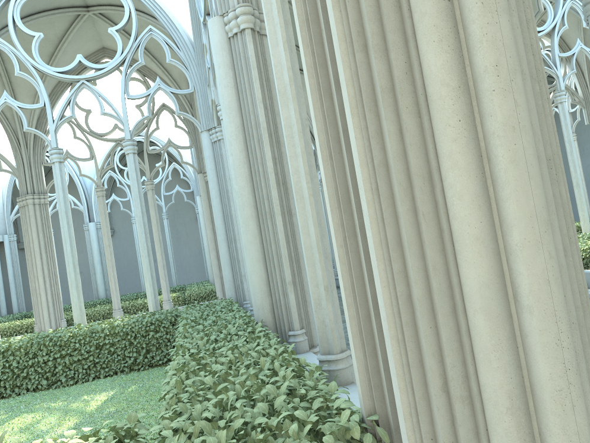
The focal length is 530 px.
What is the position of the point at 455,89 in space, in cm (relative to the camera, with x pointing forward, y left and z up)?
(146, -45, 37)

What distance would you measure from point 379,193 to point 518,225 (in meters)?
0.40

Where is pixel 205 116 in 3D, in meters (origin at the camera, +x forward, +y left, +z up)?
(9.89, 1.67, 1.97)

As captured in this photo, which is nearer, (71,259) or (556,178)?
(556,178)

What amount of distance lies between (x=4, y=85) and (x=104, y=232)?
430cm

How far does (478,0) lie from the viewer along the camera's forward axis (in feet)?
4.64

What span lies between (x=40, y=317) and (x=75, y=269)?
16.1ft

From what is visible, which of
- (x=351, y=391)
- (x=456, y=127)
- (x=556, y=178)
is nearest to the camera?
(x=456, y=127)

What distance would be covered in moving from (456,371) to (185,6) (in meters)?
11.2

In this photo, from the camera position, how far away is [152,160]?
2671 cm

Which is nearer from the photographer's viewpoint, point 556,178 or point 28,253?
point 556,178

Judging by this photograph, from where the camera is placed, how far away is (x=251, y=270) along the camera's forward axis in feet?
17.4

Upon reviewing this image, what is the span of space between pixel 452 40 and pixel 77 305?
9.10 metres

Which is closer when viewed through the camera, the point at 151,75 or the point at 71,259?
the point at 71,259

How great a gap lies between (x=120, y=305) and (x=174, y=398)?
11825 mm

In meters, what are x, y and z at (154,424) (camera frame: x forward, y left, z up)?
(5.22, 1.39, -2.01)

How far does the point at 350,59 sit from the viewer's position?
162cm

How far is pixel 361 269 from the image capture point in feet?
6.48

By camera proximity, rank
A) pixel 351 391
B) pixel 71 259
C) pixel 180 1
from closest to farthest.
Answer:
pixel 351 391, pixel 71 259, pixel 180 1

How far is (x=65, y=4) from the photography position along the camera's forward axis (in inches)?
450

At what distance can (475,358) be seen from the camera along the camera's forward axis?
4.84 ft

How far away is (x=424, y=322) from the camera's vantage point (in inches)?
60.1

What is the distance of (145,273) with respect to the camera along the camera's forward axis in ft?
31.5
